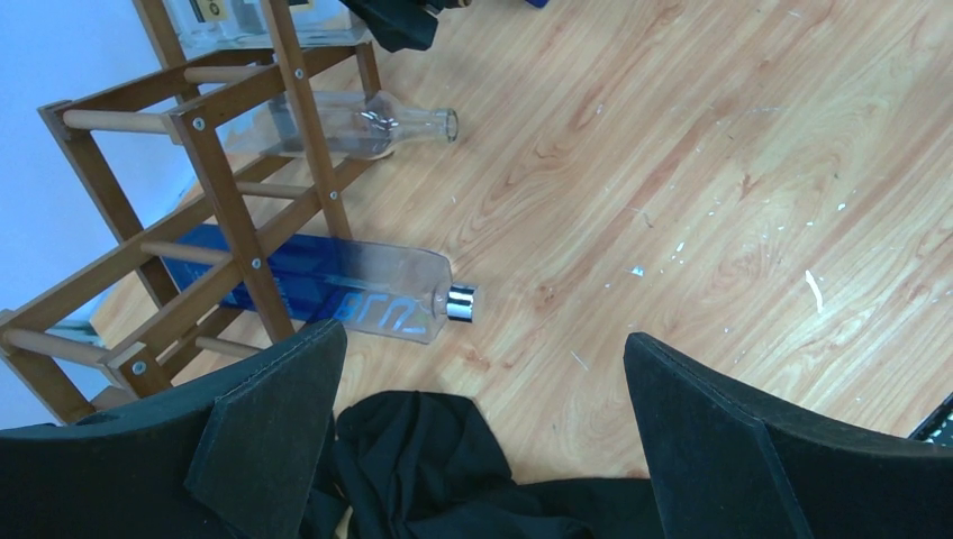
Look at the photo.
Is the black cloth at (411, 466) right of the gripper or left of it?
left

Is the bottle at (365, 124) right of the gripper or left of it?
left

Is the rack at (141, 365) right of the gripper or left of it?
left

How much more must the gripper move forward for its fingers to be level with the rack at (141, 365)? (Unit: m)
0.054

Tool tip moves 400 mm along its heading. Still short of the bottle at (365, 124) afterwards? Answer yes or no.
No.

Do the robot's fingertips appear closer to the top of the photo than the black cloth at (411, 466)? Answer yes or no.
Yes.

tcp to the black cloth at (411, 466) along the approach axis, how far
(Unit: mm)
50

